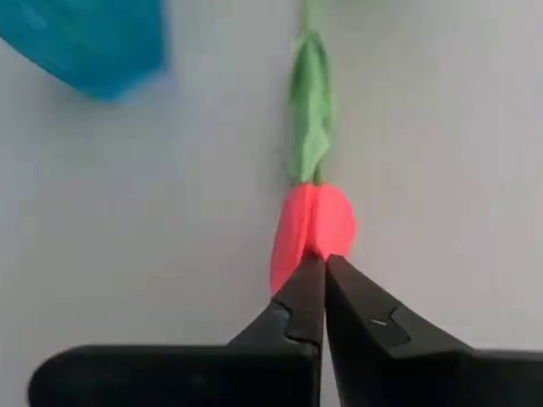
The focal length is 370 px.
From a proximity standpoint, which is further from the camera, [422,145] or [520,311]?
[422,145]

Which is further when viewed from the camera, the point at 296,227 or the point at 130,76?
the point at 130,76

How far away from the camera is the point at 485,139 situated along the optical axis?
16.3 centimetres

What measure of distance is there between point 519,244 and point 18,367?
211mm

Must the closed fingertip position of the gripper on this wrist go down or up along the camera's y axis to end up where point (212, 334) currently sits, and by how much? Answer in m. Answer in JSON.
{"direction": "down", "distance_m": 0.033}

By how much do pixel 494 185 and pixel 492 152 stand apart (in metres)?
0.017

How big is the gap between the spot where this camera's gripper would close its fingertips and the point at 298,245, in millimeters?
20

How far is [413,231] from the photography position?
0.153m

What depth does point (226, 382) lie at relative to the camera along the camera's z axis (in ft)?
0.116

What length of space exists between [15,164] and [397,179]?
0.606ft

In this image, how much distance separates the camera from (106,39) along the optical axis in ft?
0.499

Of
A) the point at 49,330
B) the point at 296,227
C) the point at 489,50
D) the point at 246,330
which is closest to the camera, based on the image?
the point at 246,330

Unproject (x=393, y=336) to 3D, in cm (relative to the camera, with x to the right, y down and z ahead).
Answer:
(2.0, 2.2, 6.0)

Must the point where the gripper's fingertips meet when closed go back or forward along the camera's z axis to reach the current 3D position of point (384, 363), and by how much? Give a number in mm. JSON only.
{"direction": "back", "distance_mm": 51}

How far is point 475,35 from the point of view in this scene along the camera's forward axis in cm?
18.4

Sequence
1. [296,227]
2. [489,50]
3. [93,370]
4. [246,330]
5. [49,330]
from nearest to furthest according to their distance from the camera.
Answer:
[93,370] → [246,330] → [296,227] → [49,330] → [489,50]

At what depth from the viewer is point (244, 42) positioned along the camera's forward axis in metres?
0.199

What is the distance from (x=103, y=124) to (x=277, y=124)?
0.089 m

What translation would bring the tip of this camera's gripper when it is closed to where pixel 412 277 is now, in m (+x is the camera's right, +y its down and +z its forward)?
(0.041, 0.011, 0.038)

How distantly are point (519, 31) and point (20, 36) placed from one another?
0.741ft

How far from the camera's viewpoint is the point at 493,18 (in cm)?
18.6

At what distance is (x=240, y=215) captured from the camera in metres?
0.164

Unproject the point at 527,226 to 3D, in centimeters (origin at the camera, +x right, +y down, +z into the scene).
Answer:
(10.8, 1.0, 14.7)

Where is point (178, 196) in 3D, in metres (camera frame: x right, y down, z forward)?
(-0.043, -0.003, 0.171)

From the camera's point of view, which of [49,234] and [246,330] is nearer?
[246,330]

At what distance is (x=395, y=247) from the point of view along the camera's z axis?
0.496ft

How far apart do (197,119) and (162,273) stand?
0.252 feet
